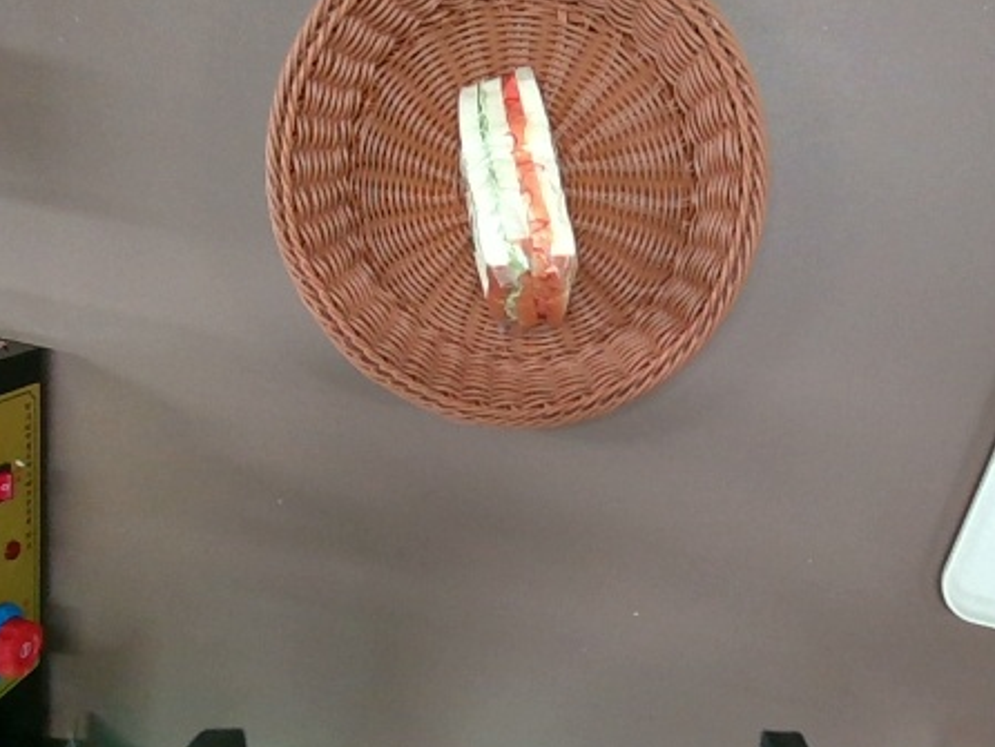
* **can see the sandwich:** yep
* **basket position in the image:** (x=371, y=255)
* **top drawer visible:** nope
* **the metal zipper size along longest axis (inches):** can't see any metal zipper
